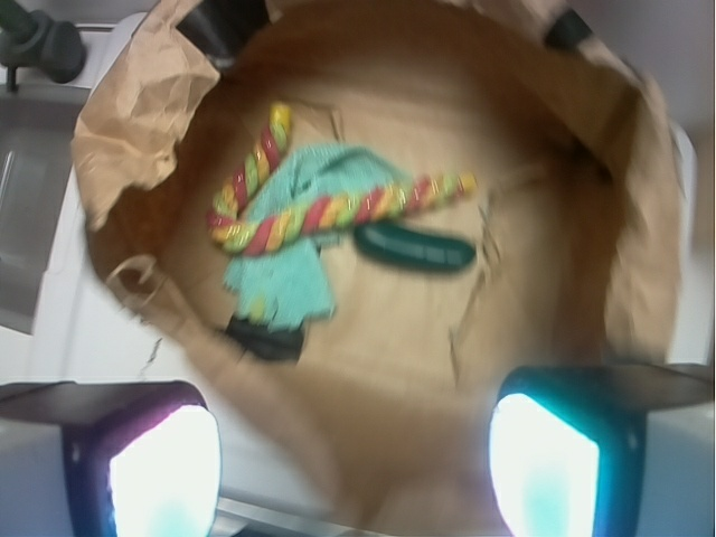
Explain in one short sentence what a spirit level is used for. A spirit level is used to check whether a surface is perfectly horizontal or vertical.
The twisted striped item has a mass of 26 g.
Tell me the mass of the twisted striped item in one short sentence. The twisted striped item has a mass of 26 g.
camera to the spot at (295, 126) distance pls
Answer in cm. Roughly is fine. 24 centimetres
please estimate depth for the plastic pickle at (416, 250)
Answer in cm. Roughly is fine. 23 centimetres
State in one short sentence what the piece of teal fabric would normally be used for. It would normally be used for wiping or drying things.
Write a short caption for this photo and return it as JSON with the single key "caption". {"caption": "A twisted multicoloured item, a teal cloth and a dark green object lying on brown paper"}
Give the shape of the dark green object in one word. Oblong
